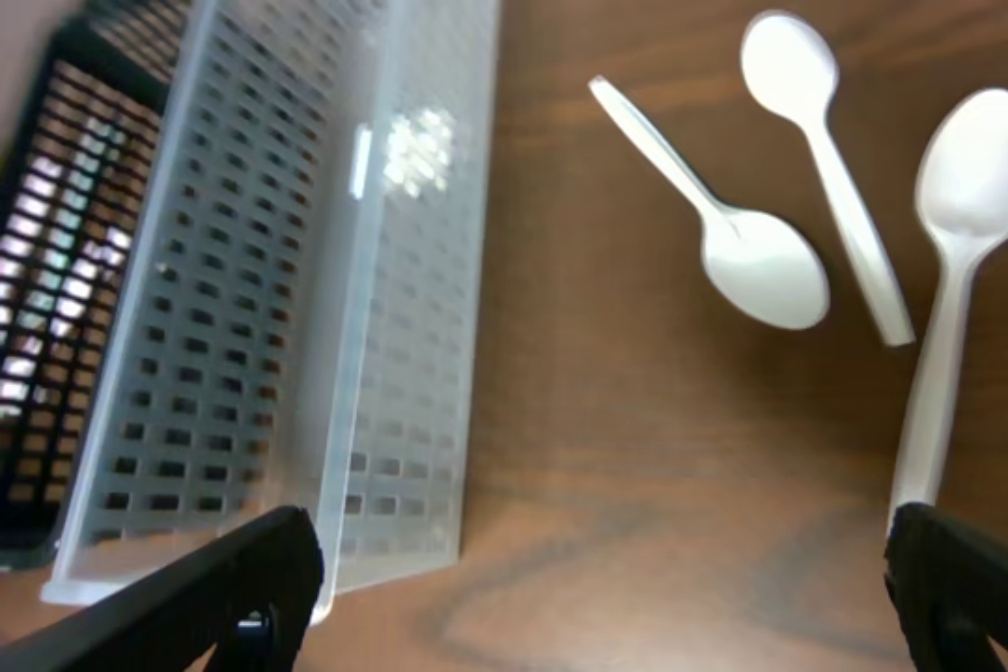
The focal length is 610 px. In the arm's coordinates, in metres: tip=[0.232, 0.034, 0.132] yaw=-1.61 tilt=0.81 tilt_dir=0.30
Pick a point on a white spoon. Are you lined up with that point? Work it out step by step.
White spoon: pixel (980, 167)
Going straight down, the gripper lands at: (722, 543)
Error right in the picture ≈ 0.105 m
Error up in the picture ≈ 0.133 m
Picture right, in the arm's axes = (cos(yaw), sin(yaw)) = (cos(-1.61), sin(-1.61)) = (-0.039, -0.999)
Picture up, in the arm's axes = (-sin(yaw), cos(yaw)) = (0.999, -0.039)
Move = error right × picture right + error up × picture up = 0.105 × (-0.039, -0.999) + 0.133 × (0.999, -0.039) = (0.129, -0.110) m
Target = tip + move = (0.232, 0.034) + (0.129, -0.110) = (0.361, -0.076) m
Distance to move = √(0.129² + (-0.110)²) = 0.170 m
Lined up (within 0.02 m)? 0.170 ≥ 0.02, so no
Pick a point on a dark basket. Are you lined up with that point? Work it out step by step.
Dark basket: pixel (84, 146)
Going straight down, the gripper lands at: (722, 543)
Error right in the picture ≈ -0.331 m
Error up in the picture ≈ 0.208 m
Picture right, in the arm's axes = (cos(yaw), sin(yaw)) = (cos(-1.61), sin(-1.61)) = (-0.039, -0.999)
Picture up, in the arm's axes = (-sin(yaw), cos(yaw)) = (0.999, -0.039)
Move = error right × picture right + error up × picture up = -0.331 × (-0.039, -0.999) + 0.208 × (0.999, -0.039) = (0.221, 0.323) m
Target = tip + move = (0.232, 0.034) + (0.221, 0.323) = (0.453, 0.357) m
Distance to move = √(0.221² + 0.323²) = 0.391 m
Lined up (within 0.02 m)? 0.391 ≥ 0.02, so no
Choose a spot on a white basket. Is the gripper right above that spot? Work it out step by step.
White basket: pixel (288, 376)
Going straight down, the gripper lands at: (722, 543)
Error right in the picture ≈ -0.215 m
Error up in the picture ≈ 0.080 m
Picture right, in the arm's axes = (cos(yaw), sin(yaw)) = (cos(-1.61), sin(-1.61)) = (-0.039, -0.999)
Picture up, in the arm's axes = (-sin(yaw), cos(yaw)) = (0.999, -0.039)
Move = error right × picture right + error up × picture up = -0.215 × (-0.039, -0.999) + 0.080 × (0.999, -0.039) = (0.088, 0.212) m
Target = tip + move = (0.232, 0.034) + (0.088, 0.212) = (0.320, 0.246) m
Distance to move = √(0.088² + 0.212²) = 0.230 m
Lined up (within 0.02 m)? 0.230 ≥ 0.02, so no
